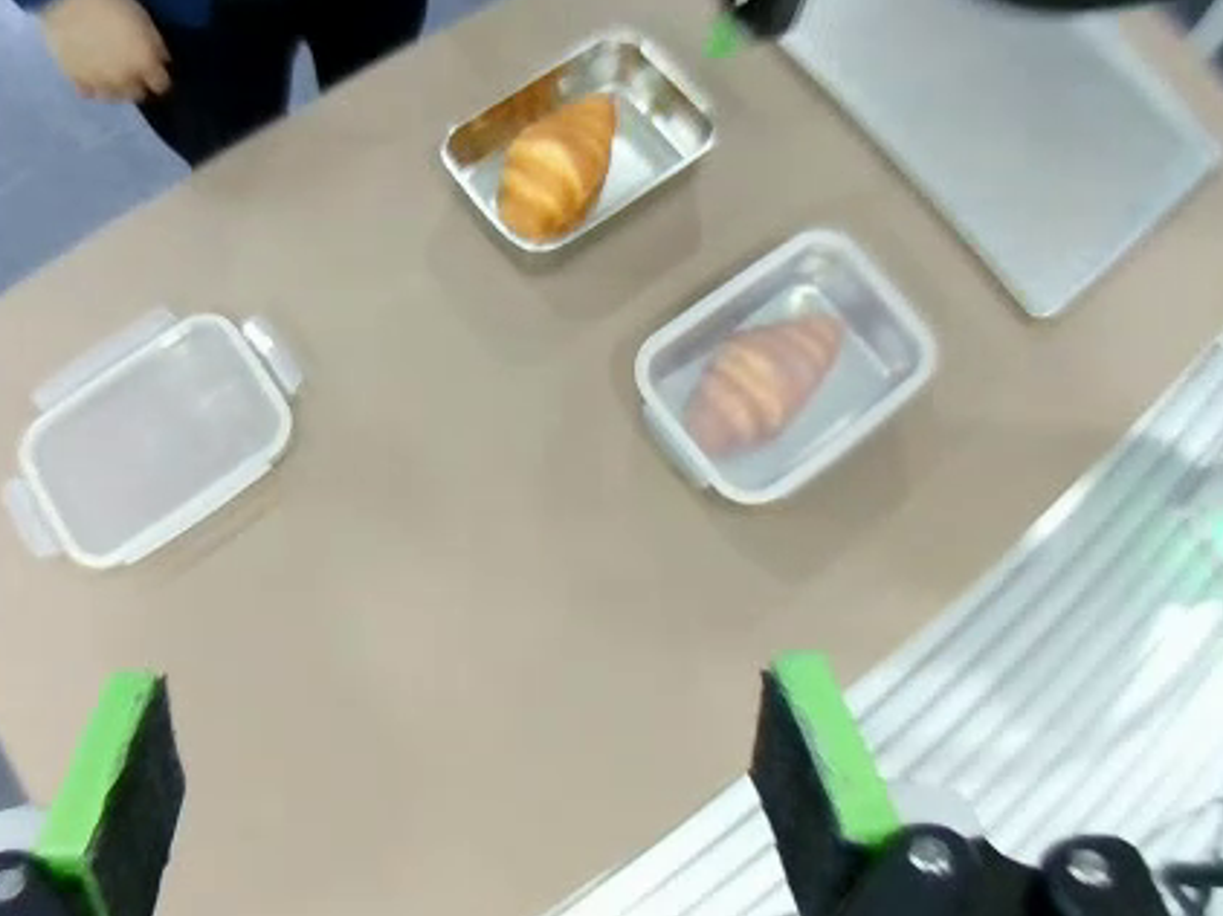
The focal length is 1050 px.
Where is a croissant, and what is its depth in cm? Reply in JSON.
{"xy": [557, 166], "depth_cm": 73.7}
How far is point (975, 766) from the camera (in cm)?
75.5
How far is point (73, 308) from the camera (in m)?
0.769
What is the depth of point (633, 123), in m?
0.803
